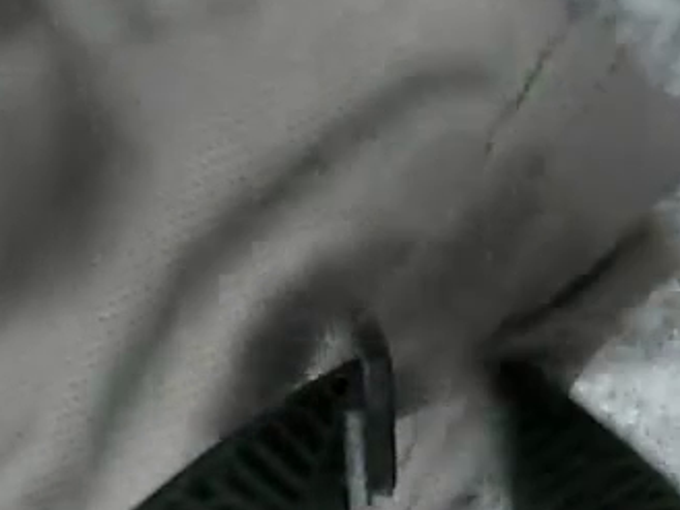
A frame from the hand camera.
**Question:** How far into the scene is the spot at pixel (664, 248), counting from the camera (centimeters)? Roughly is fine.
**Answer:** 12 cm

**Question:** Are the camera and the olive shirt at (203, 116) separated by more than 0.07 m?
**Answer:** Yes

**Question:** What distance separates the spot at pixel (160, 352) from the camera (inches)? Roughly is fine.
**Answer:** 6 in

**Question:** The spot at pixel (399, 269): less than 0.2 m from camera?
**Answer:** Yes

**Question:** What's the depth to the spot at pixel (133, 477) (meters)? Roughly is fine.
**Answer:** 0.15 m

